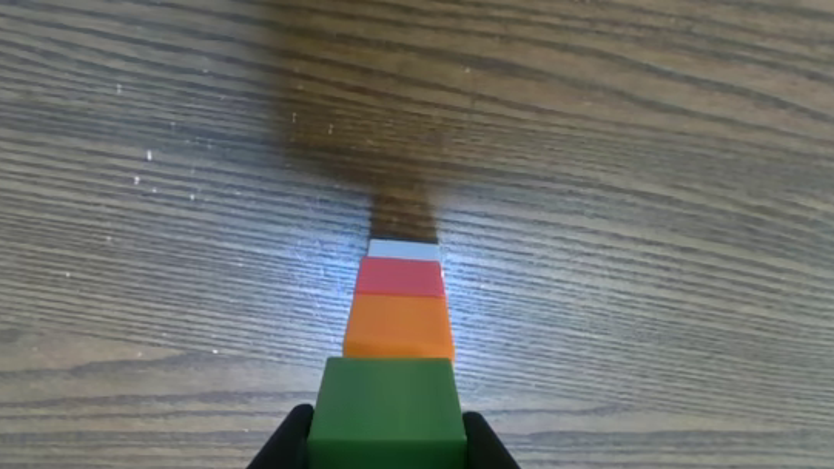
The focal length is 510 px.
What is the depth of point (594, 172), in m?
0.175
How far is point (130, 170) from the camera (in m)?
0.180
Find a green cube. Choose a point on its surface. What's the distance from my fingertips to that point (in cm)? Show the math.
Where the fingertips would meet: at (386, 438), depth ≈ 9.9 cm
Green cube: at (389, 432), depth ≈ 8.3 cm
Ahead = object depth - fingertip depth = 8.3 - 9.9 = -1.6 cm
Right of the fingertips ≈ 0.0 cm
Down from the fingertips ≈ -0.6 cm
Distance = √(ahead² + right² + down²) = √((-1.6)² + 0.0² + (-0.6)²) = 1.7 cm
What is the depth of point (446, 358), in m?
0.103
